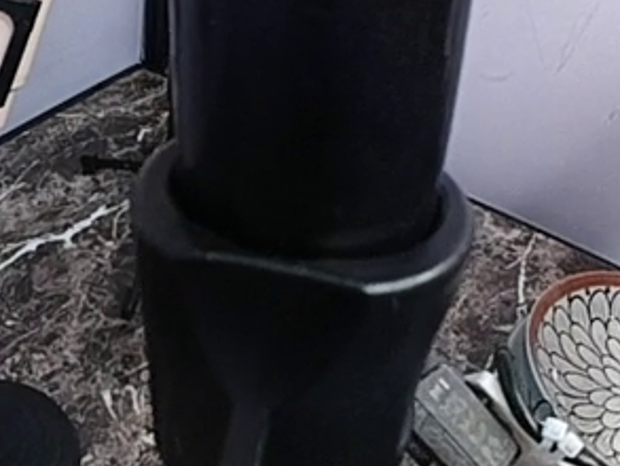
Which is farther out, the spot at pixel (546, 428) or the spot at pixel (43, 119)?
The spot at pixel (43, 119).
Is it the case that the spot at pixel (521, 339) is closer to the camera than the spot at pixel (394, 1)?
No.
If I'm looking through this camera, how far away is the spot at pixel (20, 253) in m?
0.537 meters.
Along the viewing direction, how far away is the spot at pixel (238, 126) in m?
0.074 meters.
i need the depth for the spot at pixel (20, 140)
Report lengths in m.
0.660 meters.
